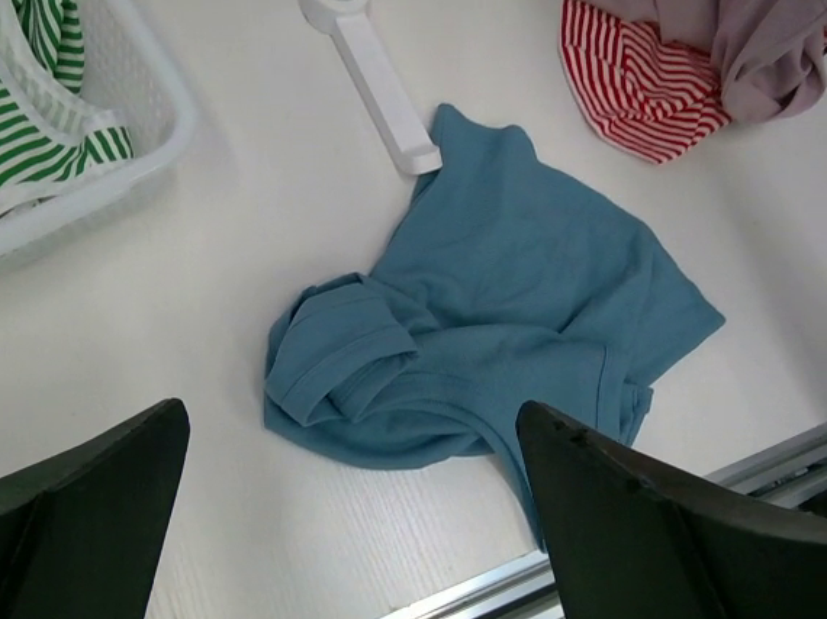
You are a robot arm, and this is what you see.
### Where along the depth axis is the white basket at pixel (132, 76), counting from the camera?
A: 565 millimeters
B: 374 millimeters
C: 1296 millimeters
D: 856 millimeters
B

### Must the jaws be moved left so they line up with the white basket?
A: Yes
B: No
A

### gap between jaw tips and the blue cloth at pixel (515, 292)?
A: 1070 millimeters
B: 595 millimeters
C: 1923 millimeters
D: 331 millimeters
D

